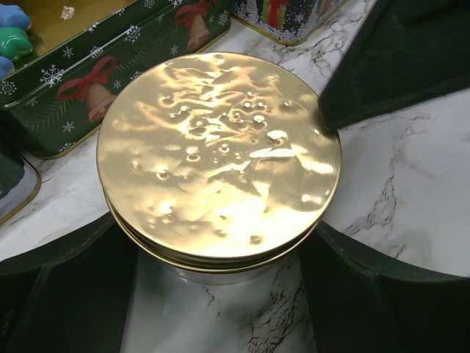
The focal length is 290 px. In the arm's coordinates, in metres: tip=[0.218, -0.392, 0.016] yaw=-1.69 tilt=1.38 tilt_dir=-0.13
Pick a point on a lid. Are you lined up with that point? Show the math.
Lid: pixel (221, 151)
Where the gripper would land if lowered straight down: (224, 216)
Error right in the picture ≈ -0.003 m
Error up in the picture ≈ -0.002 m
Picture right, in the arm's axes = (cos(yaw), sin(yaw)) = (cos(-1.69), sin(-1.69)) = (-0.119, -0.993)
Picture up, in the arm's axes = (-sin(yaw), cos(yaw)) = (0.993, -0.119)
Move = error right × picture right + error up × picture up = -0.003 × (-0.119, -0.993) + (-0.002) × (0.993, -0.119) = (-0.002, 0.003) m
Goal = tip + move = (0.218, -0.392) + (-0.002, 0.003) = (0.216, -0.389) m
Distance to move = √((-0.002)² + 0.003²) = 0.004 m
Lined up (within 0.02 m)? 0.004 < 0.02, so yes
